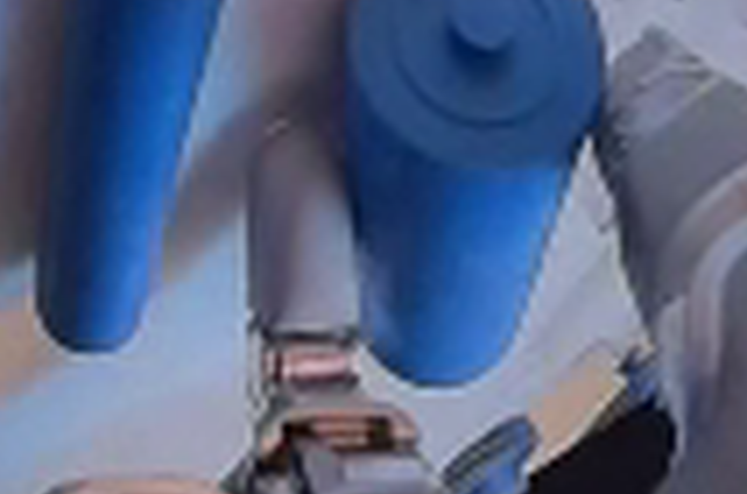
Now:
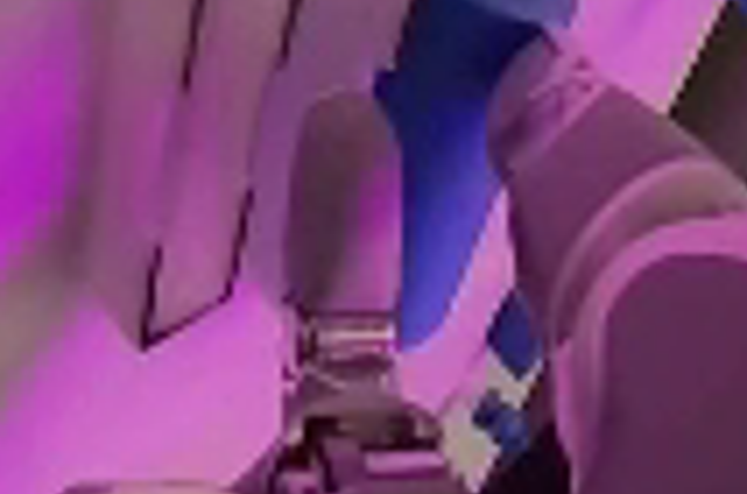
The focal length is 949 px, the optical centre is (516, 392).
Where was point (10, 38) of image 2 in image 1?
out of view
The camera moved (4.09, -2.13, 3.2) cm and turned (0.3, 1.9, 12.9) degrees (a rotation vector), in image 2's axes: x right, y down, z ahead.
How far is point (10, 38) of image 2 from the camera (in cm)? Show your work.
Match in image 1: out of view, so can't triangulate
Depth ≈ 9.4 cm
